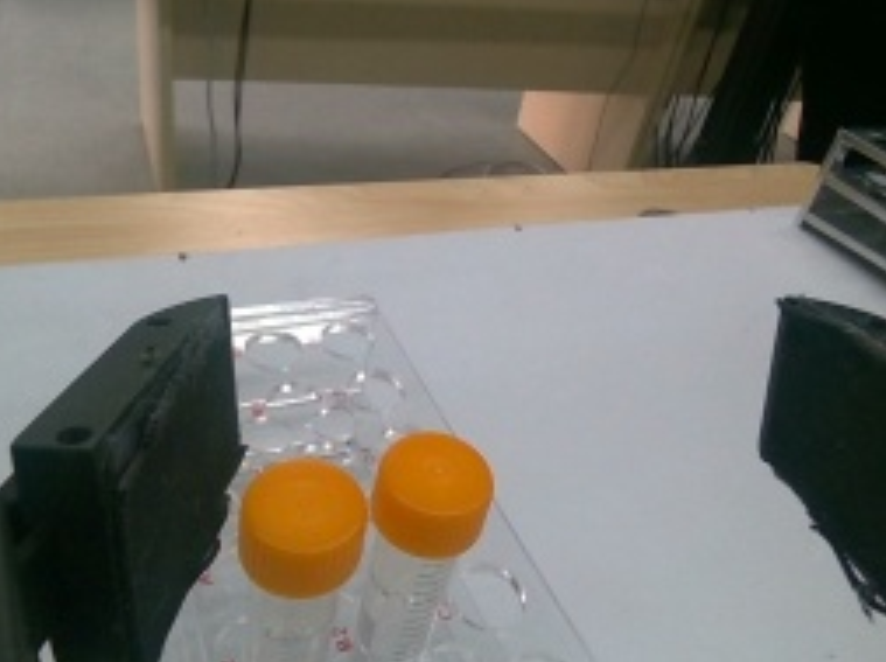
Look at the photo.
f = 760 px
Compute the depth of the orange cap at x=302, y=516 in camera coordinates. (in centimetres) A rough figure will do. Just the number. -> 12
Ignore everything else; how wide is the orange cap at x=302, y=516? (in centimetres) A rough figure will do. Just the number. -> 2
